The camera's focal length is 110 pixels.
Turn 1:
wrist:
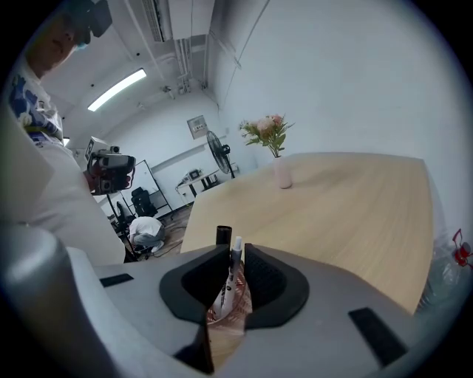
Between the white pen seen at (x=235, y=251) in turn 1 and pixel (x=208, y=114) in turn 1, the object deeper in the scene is pixel (x=208, y=114) in turn 1.
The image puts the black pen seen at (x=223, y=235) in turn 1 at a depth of 0.121 meters.
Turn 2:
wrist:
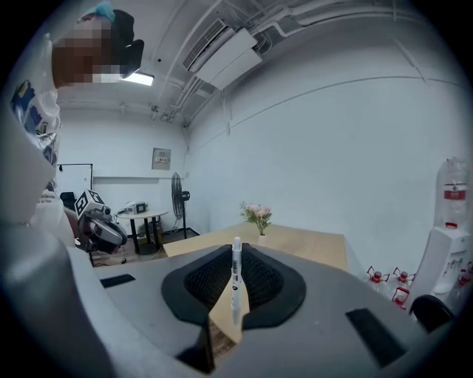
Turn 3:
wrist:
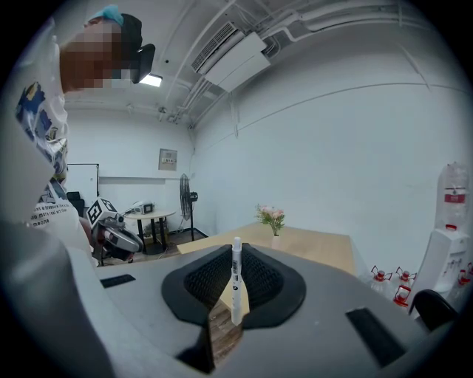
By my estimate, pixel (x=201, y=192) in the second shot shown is 2.206 meters from the camera.
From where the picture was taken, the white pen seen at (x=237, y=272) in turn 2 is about 0.102 meters away.
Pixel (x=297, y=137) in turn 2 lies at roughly 0.956 meters from the camera.
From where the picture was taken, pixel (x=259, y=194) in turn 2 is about 1.281 meters away.
